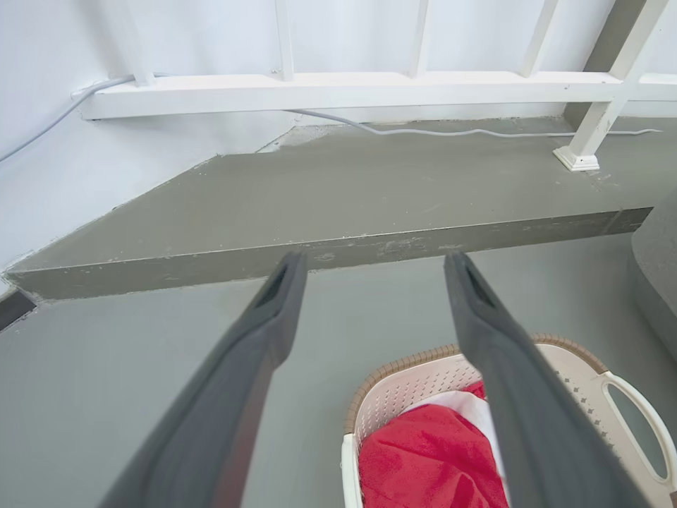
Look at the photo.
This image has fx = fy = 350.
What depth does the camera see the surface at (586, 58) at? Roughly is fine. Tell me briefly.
The surface at (586, 58) has a depth from the camera of 77 centimeters.
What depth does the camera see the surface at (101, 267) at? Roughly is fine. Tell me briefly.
The surface at (101, 267) has a depth from the camera of 52 centimeters.
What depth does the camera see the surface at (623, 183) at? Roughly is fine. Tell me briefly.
The surface at (623, 183) has a depth from the camera of 65 centimeters.
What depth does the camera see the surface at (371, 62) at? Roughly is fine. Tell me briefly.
The surface at (371, 62) has a depth from the camera of 72 centimeters.
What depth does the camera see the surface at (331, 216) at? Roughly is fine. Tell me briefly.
The surface at (331, 216) has a depth from the camera of 58 centimeters.
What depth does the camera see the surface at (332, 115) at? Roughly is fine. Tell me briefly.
The surface at (332, 115) has a depth from the camera of 75 centimeters.
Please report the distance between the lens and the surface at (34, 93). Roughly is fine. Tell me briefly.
The range from the camera to the surface at (34, 93) is 41 centimeters.
